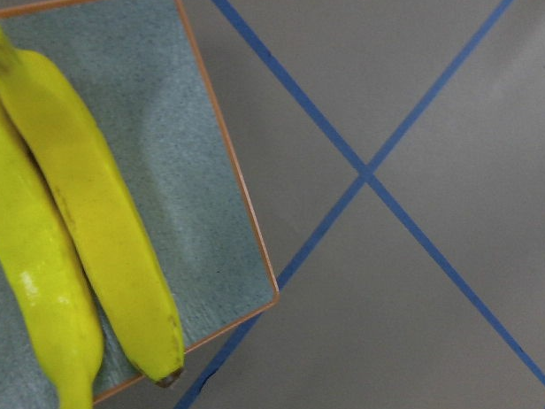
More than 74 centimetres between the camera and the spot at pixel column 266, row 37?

no

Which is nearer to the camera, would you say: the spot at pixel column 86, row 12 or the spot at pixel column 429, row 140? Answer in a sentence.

Between the spot at pixel column 86, row 12 and the spot at pixel column 429, row 140, the one that comes first in depth is the spot at pixel column 86, row 12.

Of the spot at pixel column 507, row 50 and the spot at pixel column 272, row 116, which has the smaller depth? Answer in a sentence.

Measured from the camera, the closer of the spot at pixel column 507, row 50 and the spot at pixel column 272, row 116 is the spot at pixel column 272, row 116.

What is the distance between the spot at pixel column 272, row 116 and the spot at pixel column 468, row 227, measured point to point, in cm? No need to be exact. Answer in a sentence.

distance from the spot at pixel column 272, row 116 to the spot at pixel column 468, row 227 is roughly 27 centimetres

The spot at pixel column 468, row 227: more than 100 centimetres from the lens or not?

no

